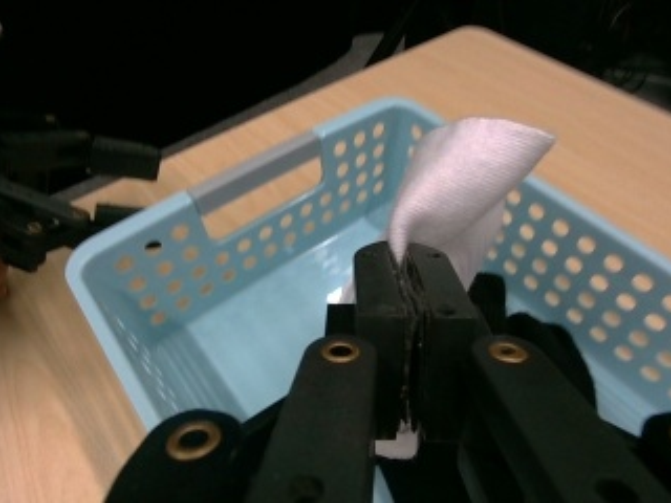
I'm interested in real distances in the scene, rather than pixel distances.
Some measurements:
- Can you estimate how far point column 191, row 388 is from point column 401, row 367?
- ~201 mm
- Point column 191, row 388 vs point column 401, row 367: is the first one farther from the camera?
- yes
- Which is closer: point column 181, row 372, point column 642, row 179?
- point column 181, row 372
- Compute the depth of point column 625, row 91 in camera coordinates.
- ~1514 mm
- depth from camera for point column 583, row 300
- ~236 mm
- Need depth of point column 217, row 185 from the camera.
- ~237 mm
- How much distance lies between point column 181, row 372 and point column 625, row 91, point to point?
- ~1772 mm
